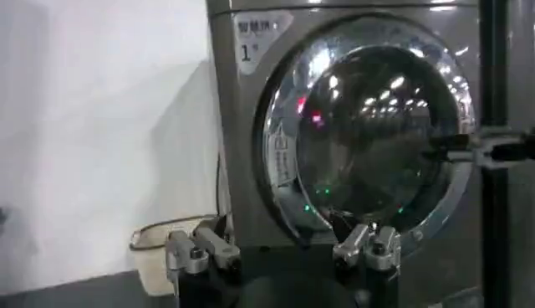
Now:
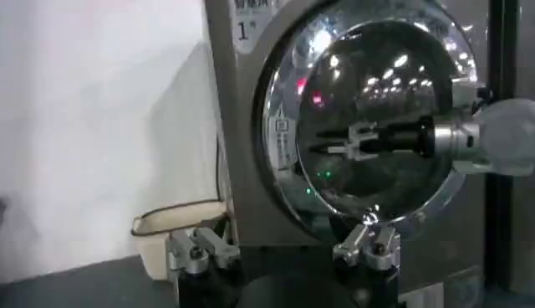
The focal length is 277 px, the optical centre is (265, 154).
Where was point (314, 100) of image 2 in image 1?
[314, 118]
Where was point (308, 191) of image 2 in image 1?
[307, 208]
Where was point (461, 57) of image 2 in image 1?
[455, 80]
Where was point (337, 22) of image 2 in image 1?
[335, 46]
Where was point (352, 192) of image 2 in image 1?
[350, 209]
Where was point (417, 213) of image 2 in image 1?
[414, 231]
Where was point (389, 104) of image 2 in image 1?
[386, 123]
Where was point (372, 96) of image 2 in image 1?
[370, 116]
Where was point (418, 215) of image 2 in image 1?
[416, 234]
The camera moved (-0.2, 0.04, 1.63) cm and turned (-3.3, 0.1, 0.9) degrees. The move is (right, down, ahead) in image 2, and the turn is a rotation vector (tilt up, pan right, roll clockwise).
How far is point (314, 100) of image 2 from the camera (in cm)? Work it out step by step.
In image 1: (314, 118)
Lens distortion: small
Corrected for the turn = (314, 118) rotated by (3.3, -0.1, -0.9) degrees = (313, 101)
Disparity in x = 313 - 314 = -1 px, too small to triangulate
Depth ≈ 60.2 cm
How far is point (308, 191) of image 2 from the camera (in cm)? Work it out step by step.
In image 1: (307, 208)
Lens distortion: small
Corrected for the turn = (307, 208) rotated by (3.3, -0.1, -0.9) degrees = (307, 191)
Disparity in x = 307 - 308 = -1 px, too small to triangulate
Depth ≈ 55.6 cm
